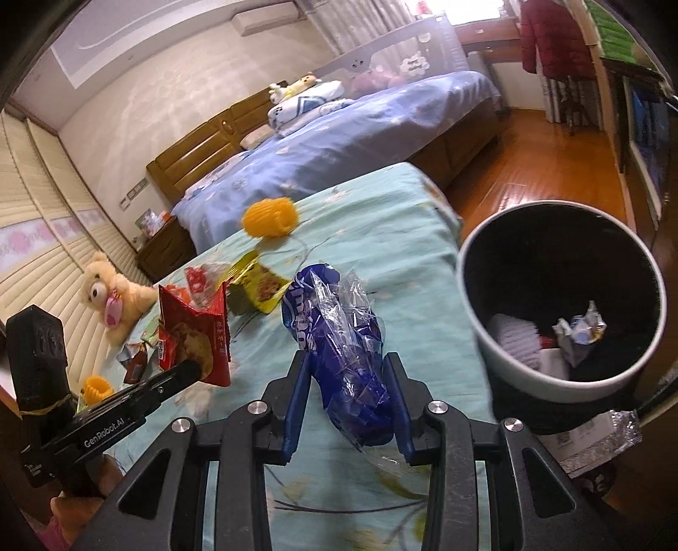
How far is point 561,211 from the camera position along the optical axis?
17.8 cm

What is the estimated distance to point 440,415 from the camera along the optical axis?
0.235 feet

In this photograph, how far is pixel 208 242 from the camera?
1.787ft

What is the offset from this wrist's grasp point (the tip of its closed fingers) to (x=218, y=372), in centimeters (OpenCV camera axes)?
(-9.4, 2.3, 4.2)

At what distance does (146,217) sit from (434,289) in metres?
2.310

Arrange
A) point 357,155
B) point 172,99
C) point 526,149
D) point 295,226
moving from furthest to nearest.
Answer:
point 172,99 → point 526,149 → point 357,155 → point 295,226

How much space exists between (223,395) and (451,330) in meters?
0.185

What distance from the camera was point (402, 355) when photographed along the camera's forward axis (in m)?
0.151

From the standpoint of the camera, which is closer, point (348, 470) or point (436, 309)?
point (348, 470)

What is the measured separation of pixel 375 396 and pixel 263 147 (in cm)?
201.9

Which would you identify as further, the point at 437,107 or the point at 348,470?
the point at 437,107

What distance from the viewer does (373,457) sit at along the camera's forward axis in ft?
0.349

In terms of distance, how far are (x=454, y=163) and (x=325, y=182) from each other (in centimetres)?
69.3

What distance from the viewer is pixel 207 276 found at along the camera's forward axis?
251 mm

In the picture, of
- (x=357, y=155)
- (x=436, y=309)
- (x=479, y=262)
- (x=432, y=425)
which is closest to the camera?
(x=432, y=425)

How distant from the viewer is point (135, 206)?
5.330 ft

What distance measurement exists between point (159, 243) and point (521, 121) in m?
2.907

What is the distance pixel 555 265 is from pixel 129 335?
2.501 ft

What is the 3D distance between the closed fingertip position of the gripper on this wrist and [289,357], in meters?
0.074

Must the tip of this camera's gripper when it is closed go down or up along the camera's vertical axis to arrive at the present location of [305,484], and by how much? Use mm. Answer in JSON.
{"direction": "down", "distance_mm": 70}

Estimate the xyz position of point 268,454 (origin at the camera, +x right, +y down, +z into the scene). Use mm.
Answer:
(-22, 48, 64)

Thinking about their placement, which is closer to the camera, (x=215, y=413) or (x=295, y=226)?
(x=215, y=413)

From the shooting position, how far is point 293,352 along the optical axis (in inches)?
7.48

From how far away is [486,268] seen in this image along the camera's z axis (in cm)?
21.7

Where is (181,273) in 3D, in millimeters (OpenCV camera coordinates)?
(-341, -39, 475)

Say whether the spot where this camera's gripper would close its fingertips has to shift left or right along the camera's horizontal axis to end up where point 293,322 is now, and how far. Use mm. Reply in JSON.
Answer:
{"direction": "left", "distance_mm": 26}

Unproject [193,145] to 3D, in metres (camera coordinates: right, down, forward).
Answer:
(-1.310, -1.282, 1.743)
